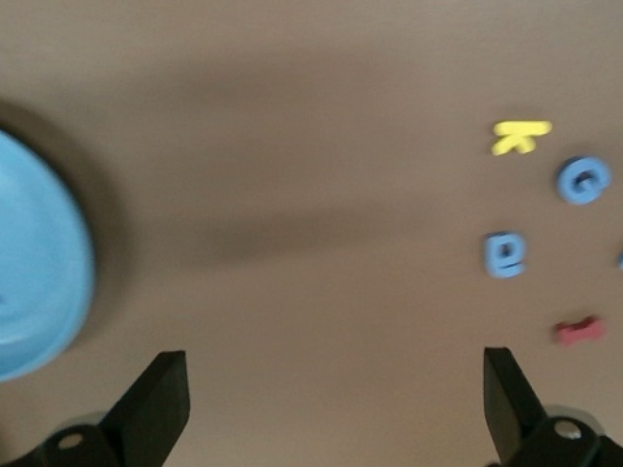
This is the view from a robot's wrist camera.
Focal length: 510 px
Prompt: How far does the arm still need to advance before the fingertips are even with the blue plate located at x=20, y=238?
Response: It's 17.8 cm.

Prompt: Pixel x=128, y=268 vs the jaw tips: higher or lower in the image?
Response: In the image, pixel x=128, y=268 appears higher than the jaw tips.

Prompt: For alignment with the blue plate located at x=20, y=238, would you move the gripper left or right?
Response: Should be left.

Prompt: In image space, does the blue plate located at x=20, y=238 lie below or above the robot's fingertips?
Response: The blue plate located at x=20, y=238 appears above the robot's fingertips in the frame.

